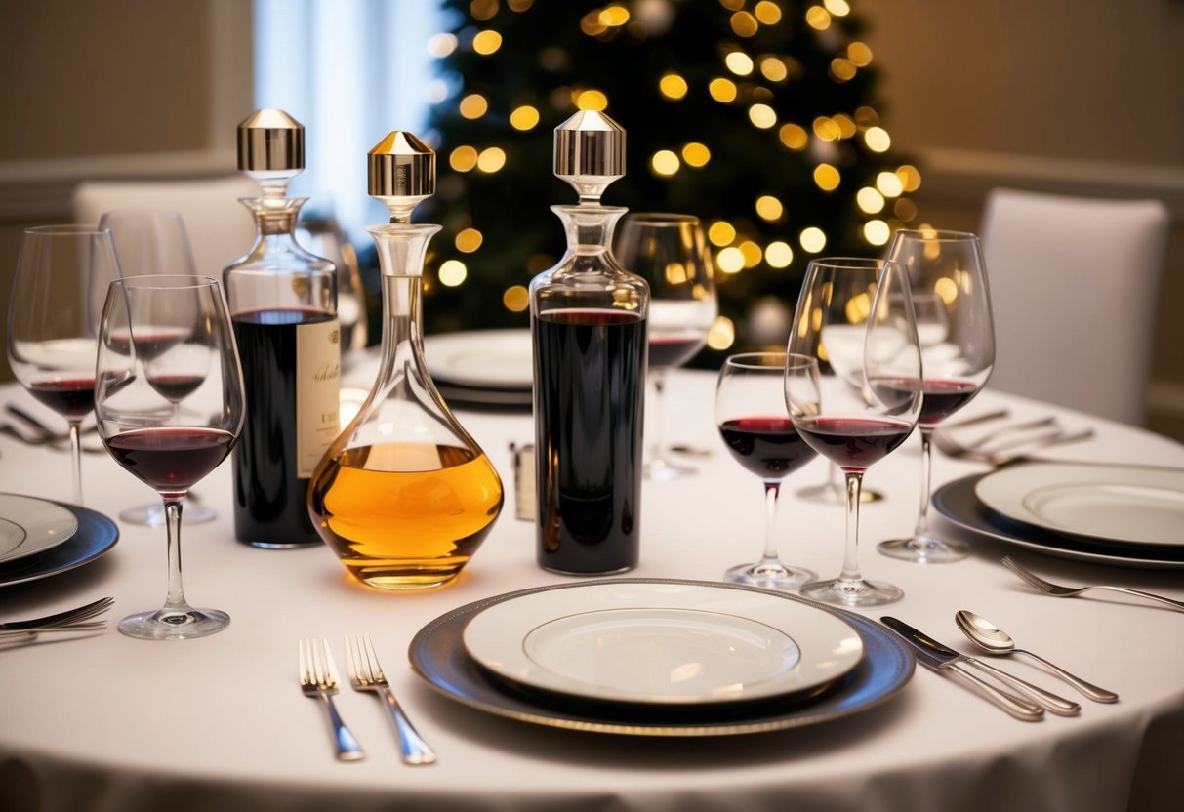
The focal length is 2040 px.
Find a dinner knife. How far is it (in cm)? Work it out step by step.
Position in the image: (955, 666)
Opposite edges: (879, 618), (1039, 720)
Size in pixels = √((1039 − 879)² + (720 − 618)²) = 190 px
Physical size ≈ 12.0 cm
Depth = focal length × physical size / size in pixels = 2040 × 12.0 / 190 = 128.8 cm
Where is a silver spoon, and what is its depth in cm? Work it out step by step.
Position in the image: (1007, 646)
Opposite edges: (955, 617), (1116, 701)
Size in pixels = √((1116 − 955)² + (701 − 617)²) = 182 px
Physical size ≈ 12.0 cm
Depth = focal length × physical size / size in pixels = 2040 × 12.0 / 182 = 134.5 cm
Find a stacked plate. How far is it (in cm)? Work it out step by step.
Position in the image: (659, 657)
Opposite edges: (410, 650), (911, 665)
Size in pixels = √((911 − 410)² + (665 − 650)²) = 501 px
Physical size ≈ 30.8 cm
Depth = focal length × physical size / size in pixels = 2040 × 30.8 / 501 = 125.4 cm
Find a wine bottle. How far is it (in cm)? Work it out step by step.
Position in the image: (279, 345)
Opposite edges: (276, 110), (283, 547)
Size in pixels = √((283 − 276)² + (547 − 110)²) = 437 px
Physical size ≈ 32.7 cm
Depth = focal length × physical size / size in pixels = 2040 × 32.7 / 437 = 152.6 cm
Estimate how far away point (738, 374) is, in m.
1.47
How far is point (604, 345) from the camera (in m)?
1.46
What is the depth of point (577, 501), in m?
1.47
